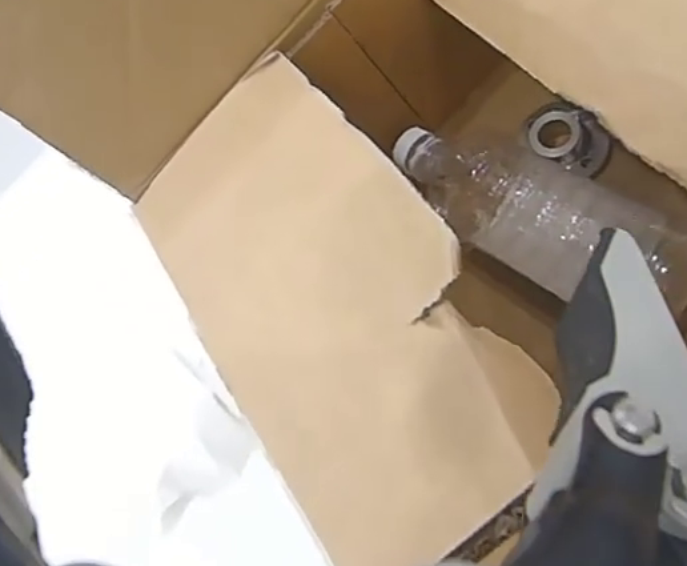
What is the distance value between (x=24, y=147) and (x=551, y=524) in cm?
192.0

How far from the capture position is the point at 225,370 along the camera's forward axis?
291mm

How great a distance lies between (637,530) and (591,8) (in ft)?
0.856

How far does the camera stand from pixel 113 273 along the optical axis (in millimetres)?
561

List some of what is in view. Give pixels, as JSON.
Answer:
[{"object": "clear plastic bottle", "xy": [551, 219]}]

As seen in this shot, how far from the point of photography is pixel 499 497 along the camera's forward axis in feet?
0.734

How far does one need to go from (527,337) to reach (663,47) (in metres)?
0.180

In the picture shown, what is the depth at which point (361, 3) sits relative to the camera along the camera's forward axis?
1.109ft

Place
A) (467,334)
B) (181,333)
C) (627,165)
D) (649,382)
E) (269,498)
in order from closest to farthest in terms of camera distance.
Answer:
1. (649,382)
2. (467,334)
3. (627,165)
4. (269,498)
5. (181,333)

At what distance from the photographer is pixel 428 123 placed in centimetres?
42.7

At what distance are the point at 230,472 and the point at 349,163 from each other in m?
0.269

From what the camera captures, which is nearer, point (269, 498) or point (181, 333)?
point (269, 498)

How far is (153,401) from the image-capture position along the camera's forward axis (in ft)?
1.656

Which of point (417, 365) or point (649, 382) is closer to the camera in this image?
point (649, 382)

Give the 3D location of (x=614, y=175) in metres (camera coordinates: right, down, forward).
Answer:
(0.159, -0.064, 0.385)

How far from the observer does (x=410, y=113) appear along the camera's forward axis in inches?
16.32

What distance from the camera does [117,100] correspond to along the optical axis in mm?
319

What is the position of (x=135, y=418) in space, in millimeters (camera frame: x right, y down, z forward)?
(-166, 109, 508)
